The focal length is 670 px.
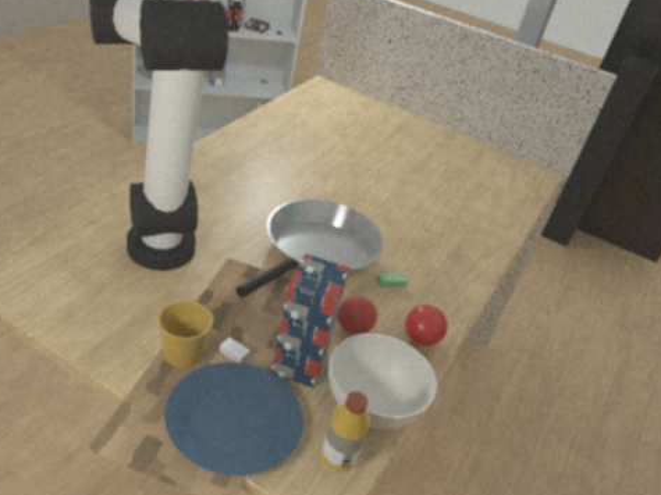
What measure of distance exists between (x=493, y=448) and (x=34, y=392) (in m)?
1.290

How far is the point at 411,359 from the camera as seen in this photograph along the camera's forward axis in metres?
1.116

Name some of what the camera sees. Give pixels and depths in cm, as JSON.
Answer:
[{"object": "box", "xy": [309, 319], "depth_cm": 101.5}, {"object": "pan", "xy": [319, 238], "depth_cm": 142.2}, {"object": "cup", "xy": [184, 326], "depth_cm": 110.5}, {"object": "bottle", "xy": [347, 433], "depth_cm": 93.0}]

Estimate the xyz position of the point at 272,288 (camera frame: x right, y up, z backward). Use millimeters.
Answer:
(-111, -78, -1272)

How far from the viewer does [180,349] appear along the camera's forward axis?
3.409 ft

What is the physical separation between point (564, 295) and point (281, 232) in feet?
5.101

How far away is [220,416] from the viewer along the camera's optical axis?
1013 mm

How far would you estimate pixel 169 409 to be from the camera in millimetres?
990

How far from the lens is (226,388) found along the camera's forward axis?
105.7 cm

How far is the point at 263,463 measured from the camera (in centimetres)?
95.2

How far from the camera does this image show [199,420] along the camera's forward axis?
999mm

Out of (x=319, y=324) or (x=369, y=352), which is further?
(x=369, y=352)

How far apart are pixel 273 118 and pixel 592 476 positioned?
134.0 centimetres

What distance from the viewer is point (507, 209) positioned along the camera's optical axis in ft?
5.483

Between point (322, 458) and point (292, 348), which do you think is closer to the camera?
point (322, 458)

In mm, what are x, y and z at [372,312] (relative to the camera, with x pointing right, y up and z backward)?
(73, -114, -1186)

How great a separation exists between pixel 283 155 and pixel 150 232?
0.555 metres

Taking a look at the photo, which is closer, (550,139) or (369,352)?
(369,352)
